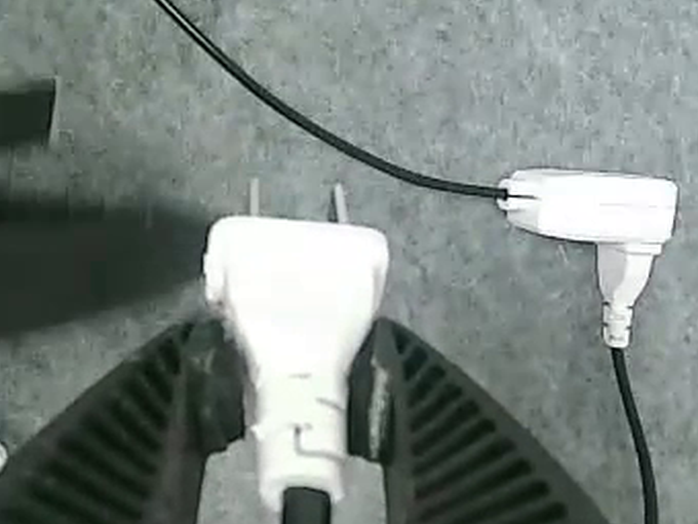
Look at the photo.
The actual distance between the surface at (21, 105) and the surface at (635, 109) is close to 0.227 metres.
The camera depth at the surface at (152, 313) is 0.278 metres.
Out of the surface at (512, 241) and the surface at (532, 471), the one further from the camera is the surface at (512, 241).
The estimated depth of the surface at (625, 87) from the camera is 0.334 metres.
Looking at the surface at (594, 89) and the surface at (21, 105), what sits nearer the lens is the surface at (21, 105).
From where the picture was taken, the surface at (635, 109) is about 0.335 metres away.
The surface at (152, 313) lies at a distance from the surface at (594, 89) of about 0.174 metres.
